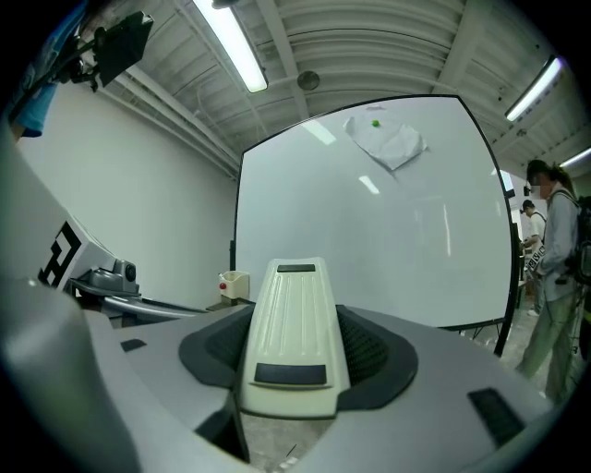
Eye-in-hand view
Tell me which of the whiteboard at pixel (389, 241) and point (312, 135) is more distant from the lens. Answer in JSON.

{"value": "point (312, 135)"}

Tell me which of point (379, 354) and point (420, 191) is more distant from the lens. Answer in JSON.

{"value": "point (420, 191)"}

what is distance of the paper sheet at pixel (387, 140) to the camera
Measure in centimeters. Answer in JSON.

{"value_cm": 40.1}

